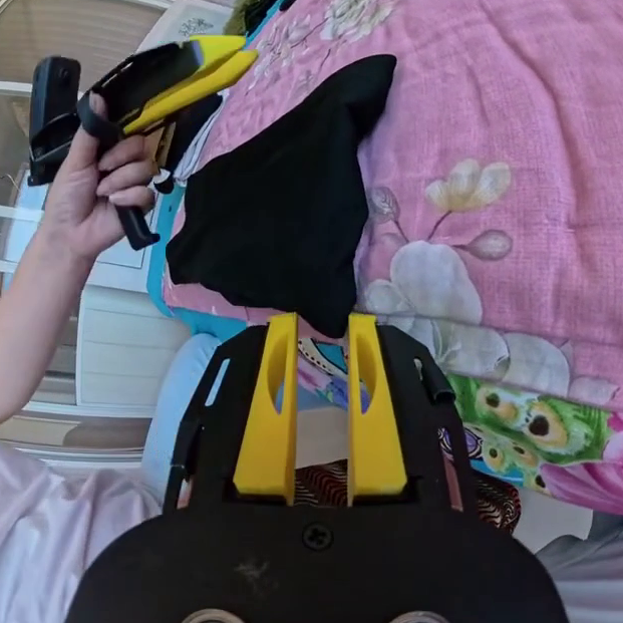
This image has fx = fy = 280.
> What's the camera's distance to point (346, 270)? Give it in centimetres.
Around 15.4 centimetres.
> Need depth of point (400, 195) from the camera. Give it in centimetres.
Around 13.1 centimetres.
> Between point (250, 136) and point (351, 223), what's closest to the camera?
Point (351, 223).
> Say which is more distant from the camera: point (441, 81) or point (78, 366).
Point (78, 366).
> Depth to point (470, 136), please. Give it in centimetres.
Around 10.0 centimetres.
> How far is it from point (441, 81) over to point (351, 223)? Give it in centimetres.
Around 9.6 centimetres.
